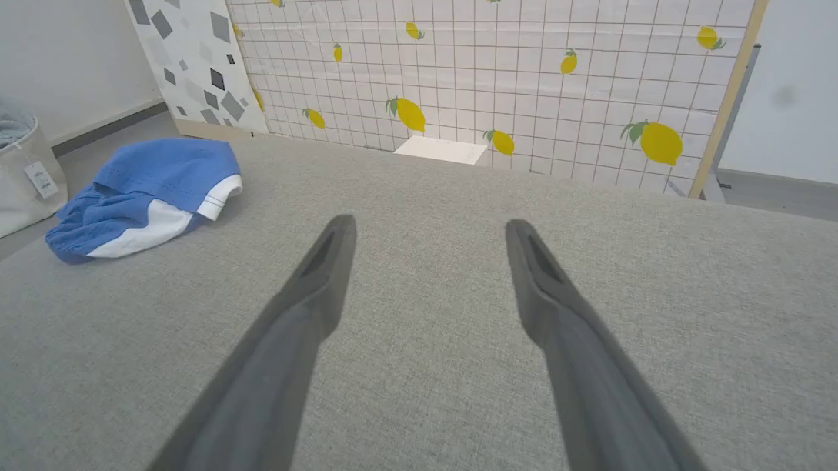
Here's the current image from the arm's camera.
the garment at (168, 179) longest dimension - 0.189m
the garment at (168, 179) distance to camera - 0.375m
